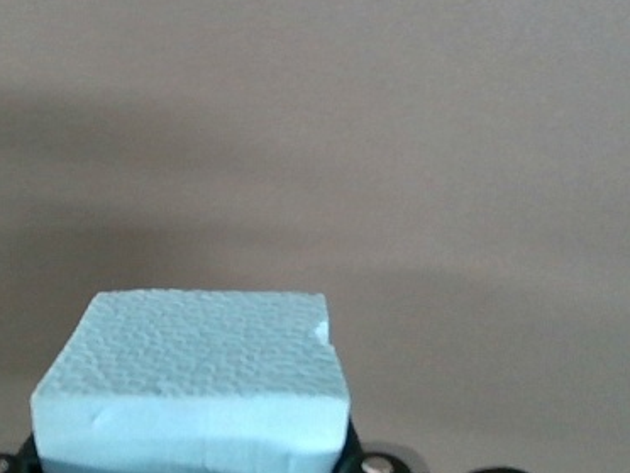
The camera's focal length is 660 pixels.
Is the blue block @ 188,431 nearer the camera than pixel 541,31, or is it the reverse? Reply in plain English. The blue block @ 188,431, I think.
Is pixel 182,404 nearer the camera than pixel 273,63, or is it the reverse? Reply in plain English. Pixel 182,404, I think.
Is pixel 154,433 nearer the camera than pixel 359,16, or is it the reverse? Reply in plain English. Pixel 154,433, I think.
